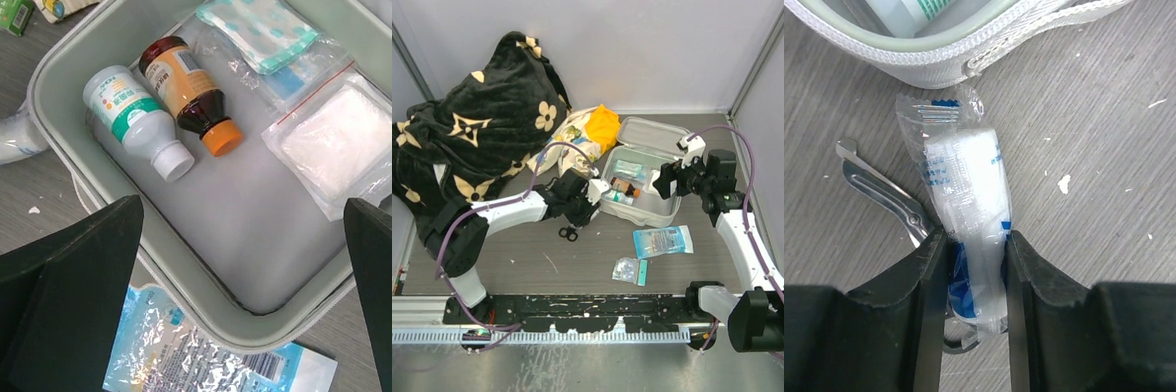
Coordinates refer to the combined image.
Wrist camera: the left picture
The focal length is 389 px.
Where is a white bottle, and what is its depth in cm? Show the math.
Position in the image: (134, 116)
Endpoints: (95, 74), (184, 173)
Size in pixels = √((184 - 95)² + (173 - 74)²) = 133 px
True size ≈ 10.4 cm
Depth = focal length × true size / size in pixels = 389 × 10.4 / 133 = 30.4 cm
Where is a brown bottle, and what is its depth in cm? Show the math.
Position in the image: (190, 94)
Endpoints: (154, 43), (231, 152)
Size in pixels = √((231 - 154)² + (152 - 43)²) = 133 px
True size ≈ 10.4 cm
Depth = focal length × true size / size in pixels = 389 × 10.4 / 133 = 30.4 cm
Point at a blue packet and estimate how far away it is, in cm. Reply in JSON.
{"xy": [255, 21], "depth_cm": 32.2}
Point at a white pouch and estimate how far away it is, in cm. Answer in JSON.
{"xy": [352, 148], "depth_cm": 29.5}
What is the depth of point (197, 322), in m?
0.23
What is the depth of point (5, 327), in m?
0.07
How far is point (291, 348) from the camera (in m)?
0.29
